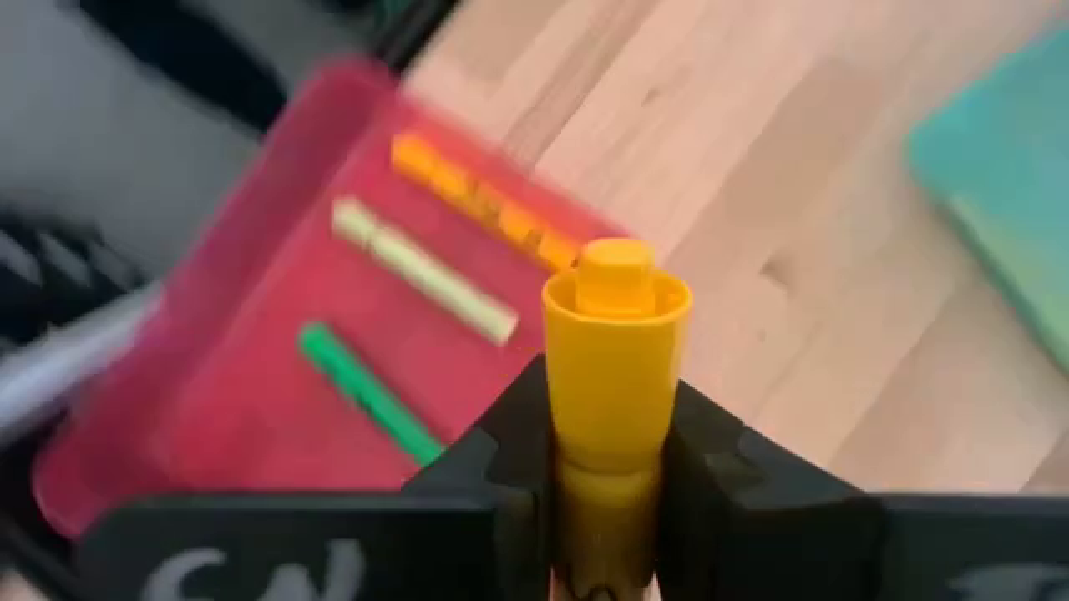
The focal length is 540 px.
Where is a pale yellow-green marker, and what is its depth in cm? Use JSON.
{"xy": [361, 227], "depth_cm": 29.7}
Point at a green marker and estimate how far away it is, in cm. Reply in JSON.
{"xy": [324, 349], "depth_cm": 29.7}
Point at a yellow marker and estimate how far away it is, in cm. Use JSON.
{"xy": [613, 301], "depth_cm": 6.8}
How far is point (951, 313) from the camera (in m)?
0.303
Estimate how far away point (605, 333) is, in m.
0.066
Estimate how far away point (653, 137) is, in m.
0.313
